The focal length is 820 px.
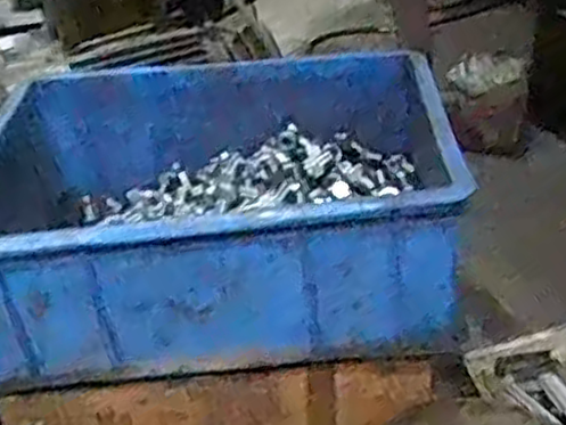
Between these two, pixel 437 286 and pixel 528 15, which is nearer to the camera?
pixel 437 286

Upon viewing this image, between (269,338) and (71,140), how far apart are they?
0.330m

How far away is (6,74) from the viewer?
1236 mm

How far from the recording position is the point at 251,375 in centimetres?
67.4

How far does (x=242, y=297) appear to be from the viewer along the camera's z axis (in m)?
0.625

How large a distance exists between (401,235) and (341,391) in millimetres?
173

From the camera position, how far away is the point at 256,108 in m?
0.851

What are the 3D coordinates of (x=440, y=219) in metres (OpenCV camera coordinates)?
(0.110, 0.005, 0.575)

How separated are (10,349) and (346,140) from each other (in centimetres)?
37.6

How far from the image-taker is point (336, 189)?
735 millimetres

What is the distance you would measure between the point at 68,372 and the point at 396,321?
0.259 metres

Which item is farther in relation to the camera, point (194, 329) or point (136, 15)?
point (136, 15)

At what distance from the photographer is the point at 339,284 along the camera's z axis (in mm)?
613

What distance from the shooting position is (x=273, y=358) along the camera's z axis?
2.148 ft

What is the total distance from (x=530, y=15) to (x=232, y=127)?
6.444 ft

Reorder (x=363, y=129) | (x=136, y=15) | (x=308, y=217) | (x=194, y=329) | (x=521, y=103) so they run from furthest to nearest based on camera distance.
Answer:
(x=521, y=103), (x=136, y=15), (x=363, y=129), (x=194, y=329), (x=308, y=217)

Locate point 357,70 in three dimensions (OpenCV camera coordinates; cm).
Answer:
(7.5, -14.3, 82.2)

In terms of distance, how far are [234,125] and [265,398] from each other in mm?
300

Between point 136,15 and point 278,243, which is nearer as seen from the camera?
point 278,243

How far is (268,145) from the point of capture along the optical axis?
82.1 centimetres

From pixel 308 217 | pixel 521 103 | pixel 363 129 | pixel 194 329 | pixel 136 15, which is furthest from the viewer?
pixel 521 103

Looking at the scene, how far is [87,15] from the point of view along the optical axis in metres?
1.256

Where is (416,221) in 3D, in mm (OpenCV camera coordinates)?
(93, 6, 574)
